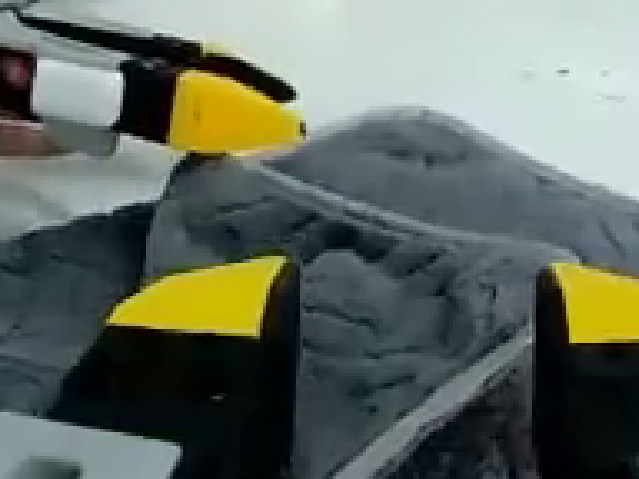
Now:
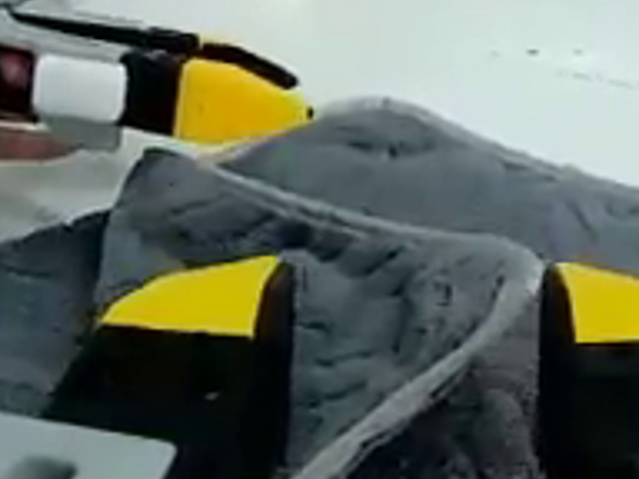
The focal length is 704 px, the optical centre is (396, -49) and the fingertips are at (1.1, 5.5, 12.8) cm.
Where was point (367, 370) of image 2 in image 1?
[415, 364]
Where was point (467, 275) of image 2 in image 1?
[512, 276]
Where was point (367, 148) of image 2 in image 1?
[404, 155]
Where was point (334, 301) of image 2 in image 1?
[380, 298]
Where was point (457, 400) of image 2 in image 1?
[495, 400]
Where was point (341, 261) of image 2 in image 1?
[385, 261]
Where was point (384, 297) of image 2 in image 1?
[427, 297]
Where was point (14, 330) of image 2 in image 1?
[56, 318]
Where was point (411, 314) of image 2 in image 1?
[457, 311]
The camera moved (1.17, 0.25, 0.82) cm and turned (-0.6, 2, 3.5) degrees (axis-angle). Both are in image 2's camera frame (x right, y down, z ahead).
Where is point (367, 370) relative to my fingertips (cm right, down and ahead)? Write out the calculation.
Same point in image 1: (415, 364)
Lens distortion: too large to triangulate
Depth by eye ~ 14.2 cm
Right of the camera ~ -0.7 cm
Down from the camera ~ 9.7 cm
From the fingertips = (right, down, depth) - fingertips = (-0.7, 9.7, 14.2) - (1.1, 5.5, 12.8) = (-1.8, 4.2, 1.4) cm
Between the fingers? no
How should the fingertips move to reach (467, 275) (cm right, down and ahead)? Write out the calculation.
Same point in image 1: (512, 276)
Lens distortion: too large to triangulate
Depth by eye ~ 16.4 cm
Right of the camera ~ 1.8 cm
Down from the camera ~ 8.2 cm
From the fingertips = (right, down, depth) - fingertips = (1.8, 8.2, 16.4) - (1.1, 5.5, 12.8) = (0.7, 2.7, 3.6) cm
Between the fingers? no
